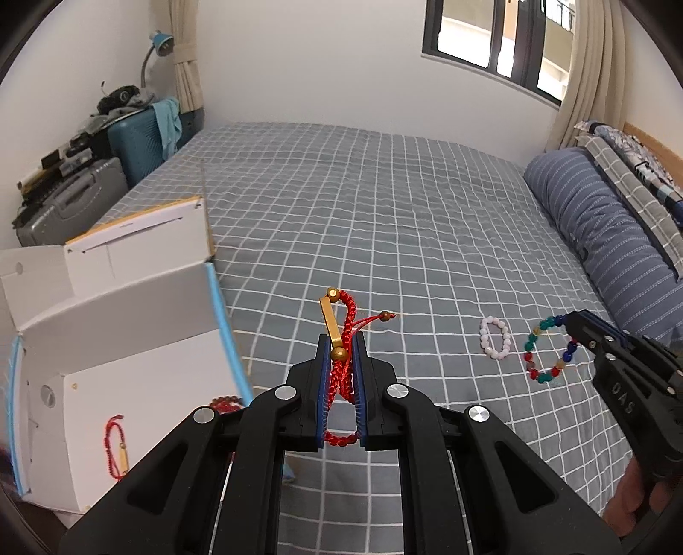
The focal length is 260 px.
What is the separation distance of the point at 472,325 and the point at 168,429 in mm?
455

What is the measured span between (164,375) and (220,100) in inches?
47.12

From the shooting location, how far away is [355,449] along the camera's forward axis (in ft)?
0.799

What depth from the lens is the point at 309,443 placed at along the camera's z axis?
2.44 inches

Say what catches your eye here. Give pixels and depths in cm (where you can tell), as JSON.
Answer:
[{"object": "red cord bracelet", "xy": [115, 444]}, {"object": "red braided bracelet", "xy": [347, 335]}, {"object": "open white box", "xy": [127, 341], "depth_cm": 26.1}, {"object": "bed", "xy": [384, 213], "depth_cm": 61.1}]

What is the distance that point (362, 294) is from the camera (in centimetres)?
41.4

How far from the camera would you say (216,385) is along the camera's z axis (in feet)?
0.919

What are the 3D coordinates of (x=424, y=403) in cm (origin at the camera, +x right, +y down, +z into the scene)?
(2.5, 3.6, 6.8)

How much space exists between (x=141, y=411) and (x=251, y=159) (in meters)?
0.825

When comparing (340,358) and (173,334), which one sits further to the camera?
(173,334)

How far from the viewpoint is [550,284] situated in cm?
47.6

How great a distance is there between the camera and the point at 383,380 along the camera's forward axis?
0.083 meters

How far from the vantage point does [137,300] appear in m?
0.238

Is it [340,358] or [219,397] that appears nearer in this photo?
[340,358]

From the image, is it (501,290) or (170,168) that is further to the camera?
(170,168)

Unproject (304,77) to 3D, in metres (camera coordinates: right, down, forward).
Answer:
(-0.146, -0.843, 0.846)

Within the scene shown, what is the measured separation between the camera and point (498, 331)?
1.214 feet

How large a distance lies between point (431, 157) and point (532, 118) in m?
0.620
